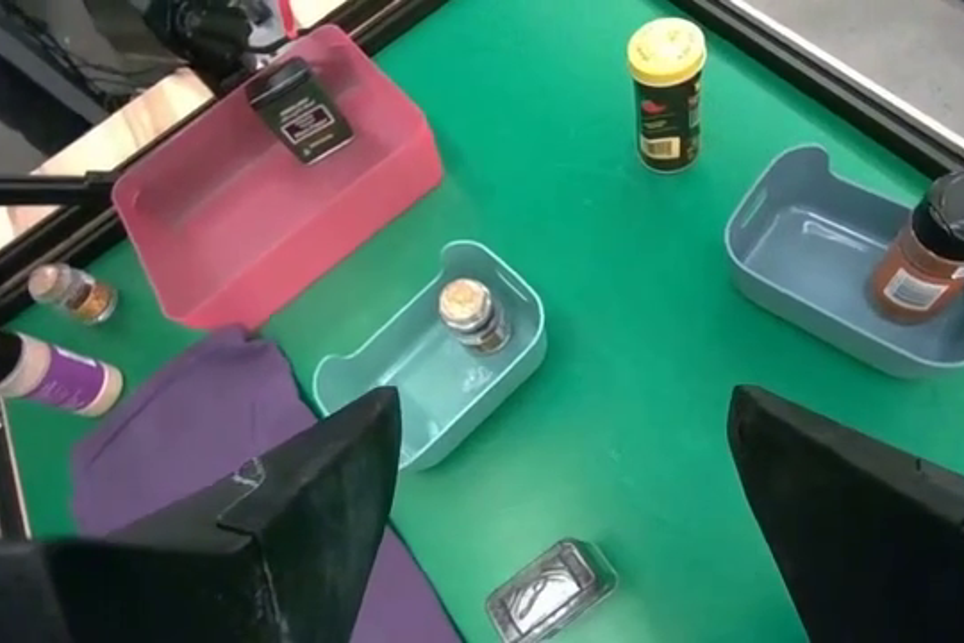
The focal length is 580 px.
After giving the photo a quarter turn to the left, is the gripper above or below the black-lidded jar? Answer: below
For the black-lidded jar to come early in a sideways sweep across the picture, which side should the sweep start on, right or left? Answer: right
